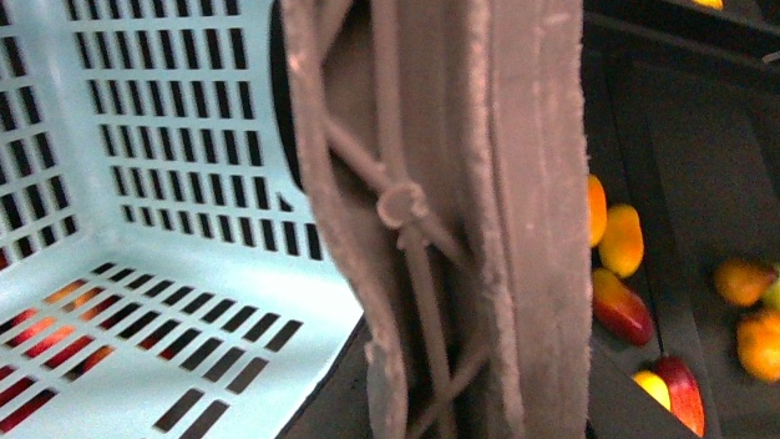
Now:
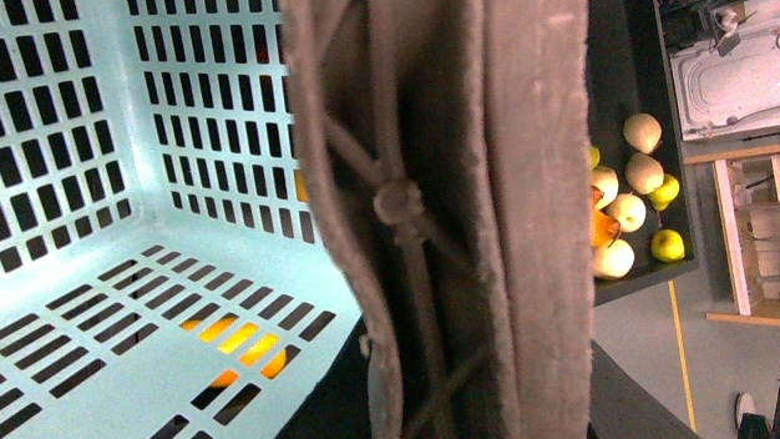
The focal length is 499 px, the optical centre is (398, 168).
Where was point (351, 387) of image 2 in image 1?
on the gripper
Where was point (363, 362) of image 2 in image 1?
on the gripper
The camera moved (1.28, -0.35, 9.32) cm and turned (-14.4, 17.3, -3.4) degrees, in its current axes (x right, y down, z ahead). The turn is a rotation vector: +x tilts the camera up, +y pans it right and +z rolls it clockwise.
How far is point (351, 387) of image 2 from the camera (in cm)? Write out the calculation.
Match in image 1: it moves with the camera, so can't triangulate
Depth: about 8.0 cm
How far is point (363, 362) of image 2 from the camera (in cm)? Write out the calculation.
Match in image 1: it moves with the camera, so can't triangulate
Depth: about 8.4 cm
